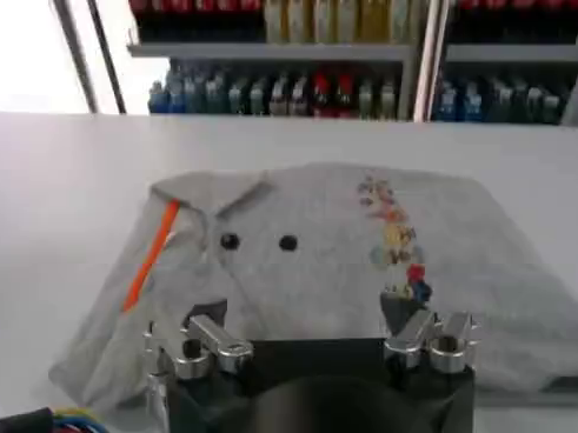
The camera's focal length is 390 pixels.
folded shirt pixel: [352, 265]
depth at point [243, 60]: 146 centimeters
